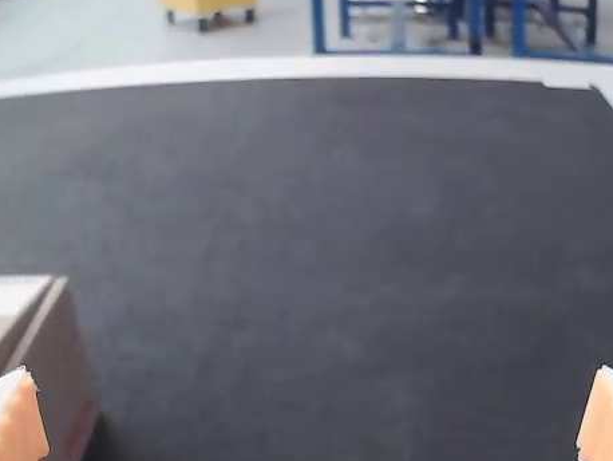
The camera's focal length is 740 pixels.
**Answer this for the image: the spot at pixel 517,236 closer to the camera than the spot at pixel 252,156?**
yep

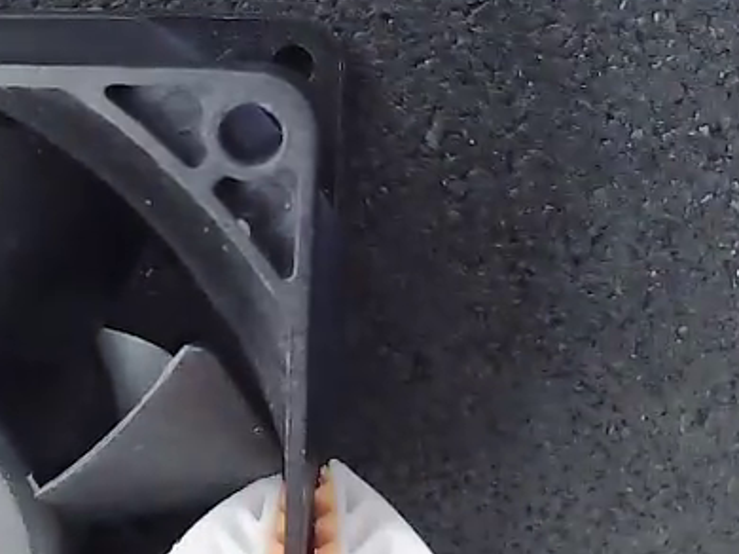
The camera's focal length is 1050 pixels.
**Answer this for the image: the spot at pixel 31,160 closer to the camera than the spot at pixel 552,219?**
yep

